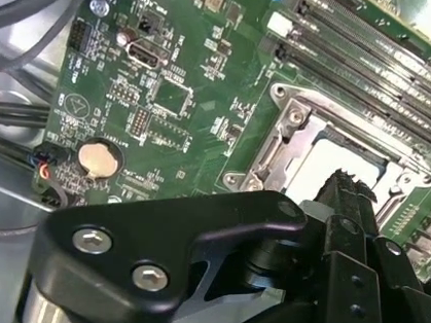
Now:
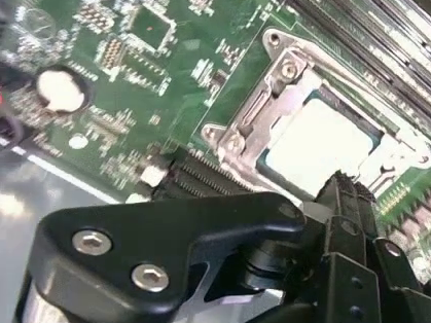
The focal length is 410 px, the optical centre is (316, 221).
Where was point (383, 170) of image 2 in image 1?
[391, 193]
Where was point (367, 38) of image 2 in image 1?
[362, 80]
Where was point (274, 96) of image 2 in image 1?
[285, 141]
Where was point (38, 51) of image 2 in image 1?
[77, 129]
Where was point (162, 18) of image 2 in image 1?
[181, 87]
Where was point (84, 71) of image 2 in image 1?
[117, 140]
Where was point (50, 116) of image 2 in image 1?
[90, 183]
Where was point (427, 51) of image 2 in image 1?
[416, 85]
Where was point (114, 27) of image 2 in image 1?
[140, 100]
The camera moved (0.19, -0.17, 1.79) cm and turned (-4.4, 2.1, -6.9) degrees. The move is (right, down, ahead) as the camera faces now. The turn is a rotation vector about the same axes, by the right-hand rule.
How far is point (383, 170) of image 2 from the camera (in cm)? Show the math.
In image 1: (391, 193)
Lens distortion: small
Corrected for the turn = (391, 193) rotated by (4.4, -2.1, 6.9) degrees = (381, 170)
Disparity in x = 381 - 383 = -2 px, too small to triangulate
Depth ~ 21.1 cm
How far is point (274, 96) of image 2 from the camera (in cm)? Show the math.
In image 1: (285, 141)
Lens distortion: small
Corrected for the turn = (285, 141) rotated by (4.4, -2.1, 6.9) degrees = (281, 103)
Disparity in x = 281 - 274 = 7 px, too small to triangulate
Depth ~ 18.8 cm
